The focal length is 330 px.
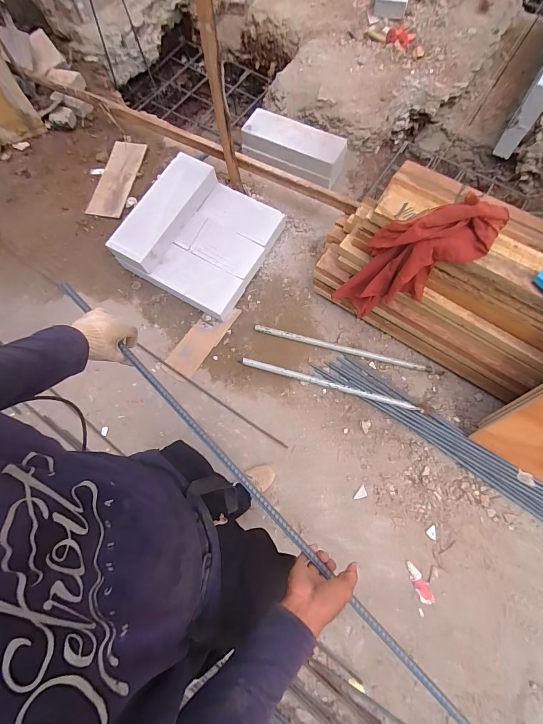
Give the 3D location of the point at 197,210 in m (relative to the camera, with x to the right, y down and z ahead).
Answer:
(-0.386, -0.786, 1.679)

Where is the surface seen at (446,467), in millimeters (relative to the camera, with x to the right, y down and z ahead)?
(722, 435, 1357)

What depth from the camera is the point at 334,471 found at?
4.434ft

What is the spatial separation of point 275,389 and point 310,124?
6.090 feet

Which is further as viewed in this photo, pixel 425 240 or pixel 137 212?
pixel 137 212

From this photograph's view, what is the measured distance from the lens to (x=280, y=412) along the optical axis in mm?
1452

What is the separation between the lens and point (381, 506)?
4.305 feet

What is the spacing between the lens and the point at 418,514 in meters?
1.304

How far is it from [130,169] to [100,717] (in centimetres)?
237.1

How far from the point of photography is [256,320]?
5.294ft

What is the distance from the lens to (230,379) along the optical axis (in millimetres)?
1504

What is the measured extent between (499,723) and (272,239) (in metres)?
2.114

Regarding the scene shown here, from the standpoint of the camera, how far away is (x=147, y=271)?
1586mm

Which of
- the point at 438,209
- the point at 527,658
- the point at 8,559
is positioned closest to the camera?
the point at 8,559

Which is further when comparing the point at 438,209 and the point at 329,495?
the point at 329,495

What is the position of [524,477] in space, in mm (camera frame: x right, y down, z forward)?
(1007, 456, 1301)

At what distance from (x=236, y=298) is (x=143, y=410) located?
27.08 inches

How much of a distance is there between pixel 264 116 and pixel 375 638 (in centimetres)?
278.6

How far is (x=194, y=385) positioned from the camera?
1.503m

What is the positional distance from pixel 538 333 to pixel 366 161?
177.2cm

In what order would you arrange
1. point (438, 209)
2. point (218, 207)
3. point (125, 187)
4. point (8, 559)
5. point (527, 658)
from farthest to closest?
1. point (125, 187)
2. point (218, 207)
3. point (527, 658)
4. point (438, 209)
5. point (8, 559)

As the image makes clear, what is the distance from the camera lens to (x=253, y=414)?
144.7 centimetres

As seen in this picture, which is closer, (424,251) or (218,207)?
(424,251)
